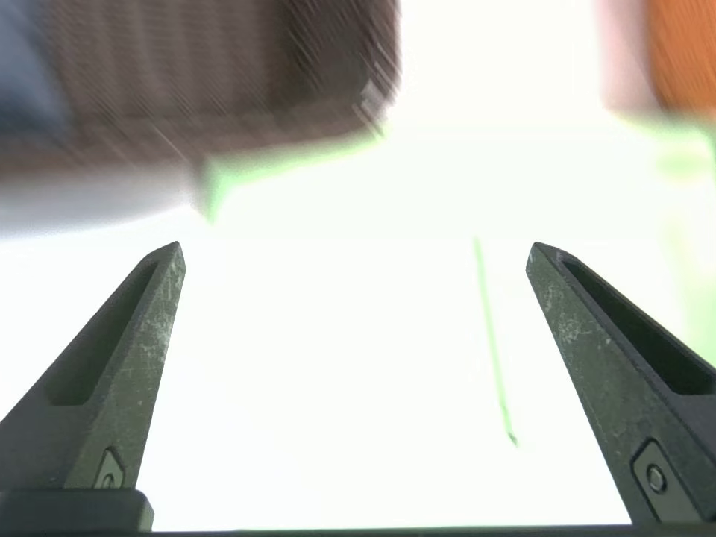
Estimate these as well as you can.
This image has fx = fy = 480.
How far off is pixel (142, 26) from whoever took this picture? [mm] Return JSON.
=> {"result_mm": 278}
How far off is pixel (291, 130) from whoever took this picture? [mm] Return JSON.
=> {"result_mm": 210}
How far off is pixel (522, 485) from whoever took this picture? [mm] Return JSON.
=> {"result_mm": 339}
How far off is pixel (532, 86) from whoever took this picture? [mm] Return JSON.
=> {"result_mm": 353}
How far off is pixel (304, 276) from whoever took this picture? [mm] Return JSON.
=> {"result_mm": 305}
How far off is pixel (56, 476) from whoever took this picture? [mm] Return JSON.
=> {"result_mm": 59}
